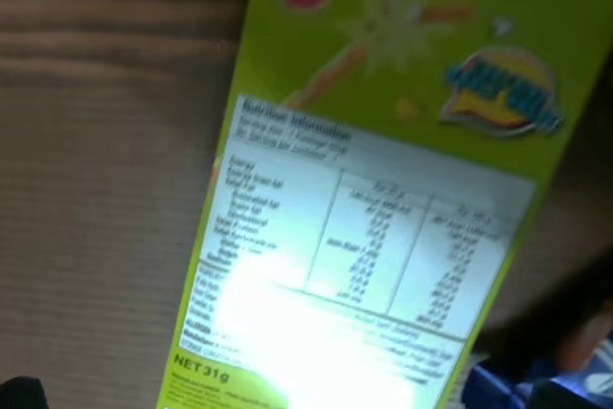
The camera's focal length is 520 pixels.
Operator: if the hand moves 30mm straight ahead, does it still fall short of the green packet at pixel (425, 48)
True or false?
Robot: true
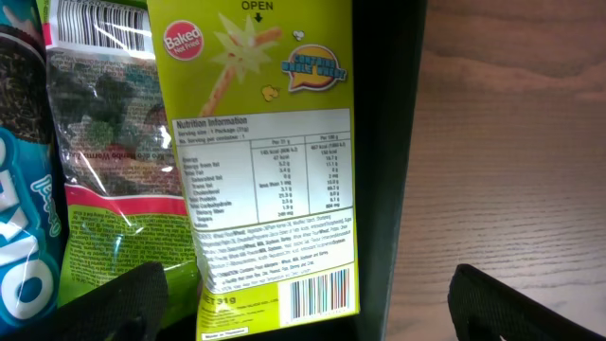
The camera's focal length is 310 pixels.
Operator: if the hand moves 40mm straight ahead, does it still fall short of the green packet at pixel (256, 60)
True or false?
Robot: true
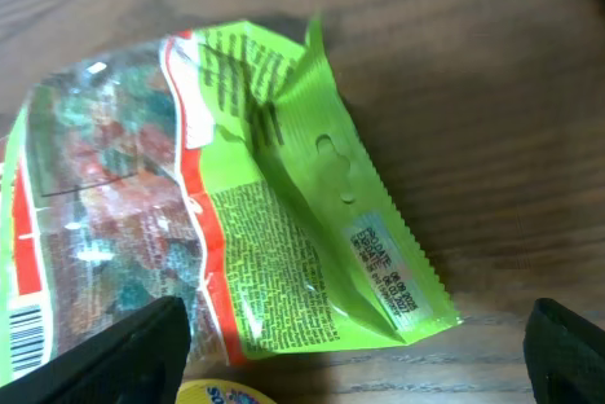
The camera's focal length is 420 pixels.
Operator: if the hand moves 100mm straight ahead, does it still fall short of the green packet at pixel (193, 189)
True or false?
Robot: false
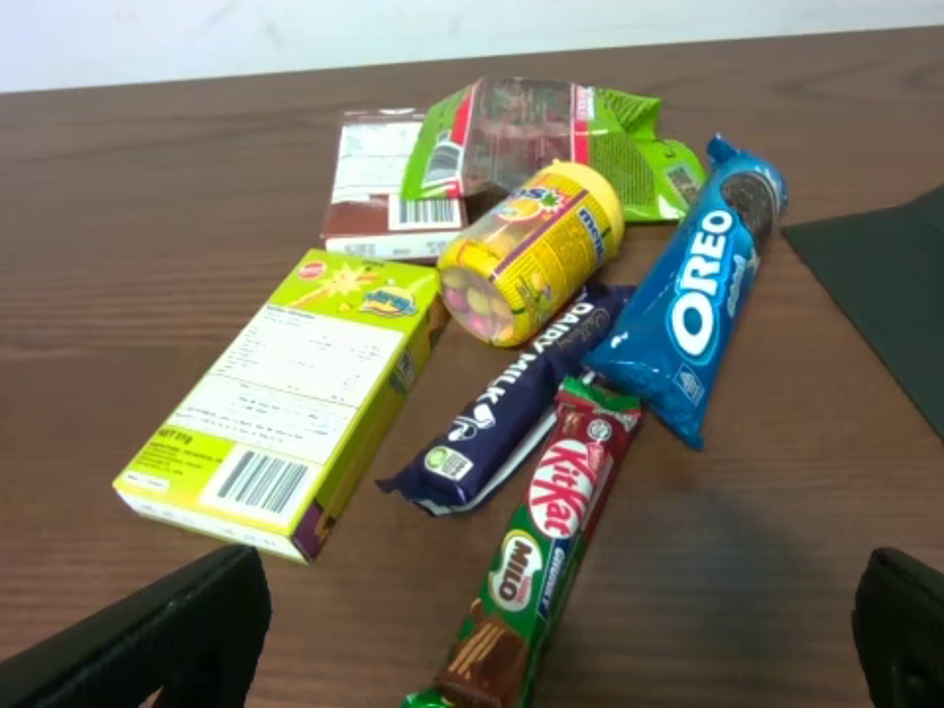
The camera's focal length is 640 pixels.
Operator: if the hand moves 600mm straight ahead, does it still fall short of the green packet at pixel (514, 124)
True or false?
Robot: false
